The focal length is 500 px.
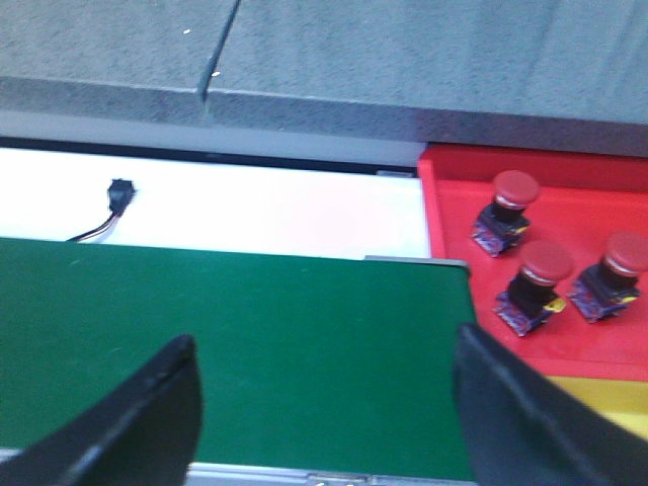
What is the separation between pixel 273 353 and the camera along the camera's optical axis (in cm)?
31.4

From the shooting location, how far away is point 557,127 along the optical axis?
0.464 meters

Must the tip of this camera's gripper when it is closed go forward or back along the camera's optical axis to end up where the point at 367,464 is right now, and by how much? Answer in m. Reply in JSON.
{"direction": "forward", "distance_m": 0.157}

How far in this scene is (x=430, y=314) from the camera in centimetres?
33.9

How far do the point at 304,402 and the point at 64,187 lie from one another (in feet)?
1.162

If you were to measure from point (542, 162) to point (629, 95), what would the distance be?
10.0cm

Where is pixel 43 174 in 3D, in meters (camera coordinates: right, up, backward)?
(-0.284, 0.058, -0.514)

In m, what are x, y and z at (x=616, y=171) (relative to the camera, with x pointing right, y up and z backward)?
(0.296, 0.060, -0.504)

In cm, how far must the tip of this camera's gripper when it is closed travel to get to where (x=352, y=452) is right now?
18.5

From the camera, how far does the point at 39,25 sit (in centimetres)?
52.4

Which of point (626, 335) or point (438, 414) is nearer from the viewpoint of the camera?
point (438, 414)

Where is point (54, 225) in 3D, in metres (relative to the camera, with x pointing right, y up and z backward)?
(-0.249, 0.006, -0.470)

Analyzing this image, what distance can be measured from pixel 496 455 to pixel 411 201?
42.6cm

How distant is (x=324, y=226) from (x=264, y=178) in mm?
90

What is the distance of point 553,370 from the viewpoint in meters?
0.355

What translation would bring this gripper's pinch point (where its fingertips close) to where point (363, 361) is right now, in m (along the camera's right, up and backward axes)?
(0.024, -0.050, -0.197)

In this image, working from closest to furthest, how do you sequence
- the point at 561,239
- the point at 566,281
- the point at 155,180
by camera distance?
the point at 566,281, the point at 561,239, the point at 155,180

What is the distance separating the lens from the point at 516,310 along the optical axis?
394 millimetres

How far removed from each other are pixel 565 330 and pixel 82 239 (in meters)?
0.424

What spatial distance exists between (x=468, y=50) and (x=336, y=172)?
0.190 metres

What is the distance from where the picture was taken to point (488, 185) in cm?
52.5

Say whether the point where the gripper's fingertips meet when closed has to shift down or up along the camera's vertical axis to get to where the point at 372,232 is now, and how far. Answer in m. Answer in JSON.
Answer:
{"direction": "up", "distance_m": 0.031}

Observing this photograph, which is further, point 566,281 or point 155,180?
point 155,180

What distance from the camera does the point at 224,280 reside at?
1.144ft

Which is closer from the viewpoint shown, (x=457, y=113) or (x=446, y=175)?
(x=457, y=113)

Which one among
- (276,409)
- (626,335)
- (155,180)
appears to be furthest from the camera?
(155,180)

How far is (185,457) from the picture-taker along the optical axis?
0.346 ft
